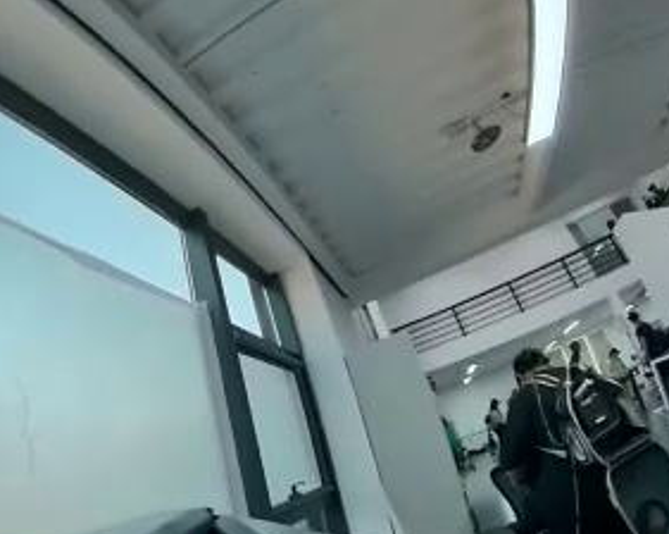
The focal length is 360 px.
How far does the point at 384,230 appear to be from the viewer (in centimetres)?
315.2

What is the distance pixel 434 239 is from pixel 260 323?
6.590ft

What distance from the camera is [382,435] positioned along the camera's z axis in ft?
6.366

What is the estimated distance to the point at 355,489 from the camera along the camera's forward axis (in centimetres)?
181.8

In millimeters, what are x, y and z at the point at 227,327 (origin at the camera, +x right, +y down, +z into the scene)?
(-452, 256, 1482)

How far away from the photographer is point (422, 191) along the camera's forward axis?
2.883 m

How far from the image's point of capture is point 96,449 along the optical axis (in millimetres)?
674

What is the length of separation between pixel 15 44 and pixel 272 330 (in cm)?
202.2

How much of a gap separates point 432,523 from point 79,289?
1979 millimetres

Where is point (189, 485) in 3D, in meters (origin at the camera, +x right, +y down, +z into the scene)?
(-0.425, 0.684, 0.927)

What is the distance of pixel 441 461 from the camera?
1.798m

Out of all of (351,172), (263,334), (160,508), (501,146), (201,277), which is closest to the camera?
(160,508)

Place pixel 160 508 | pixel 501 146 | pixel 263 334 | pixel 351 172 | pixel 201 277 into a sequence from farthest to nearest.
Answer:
pixel 501 146 → pixel 351 172 → pixel 263 334 → pixel 201 277 → pixel 160 508

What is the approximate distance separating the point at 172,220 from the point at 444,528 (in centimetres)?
211.3

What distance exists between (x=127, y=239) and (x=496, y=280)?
776.0 centimetres

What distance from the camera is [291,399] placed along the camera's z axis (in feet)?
6.441

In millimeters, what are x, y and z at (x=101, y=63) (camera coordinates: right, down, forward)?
(-743, -757, 1029)

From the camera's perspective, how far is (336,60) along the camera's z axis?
1.733 m

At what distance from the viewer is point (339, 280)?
3.321 metres

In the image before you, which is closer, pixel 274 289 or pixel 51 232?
pixel 51 232

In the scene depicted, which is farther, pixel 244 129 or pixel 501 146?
pixel 501 146

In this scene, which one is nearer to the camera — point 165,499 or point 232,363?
point 165,499

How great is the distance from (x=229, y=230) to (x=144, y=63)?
102.2 centimetres
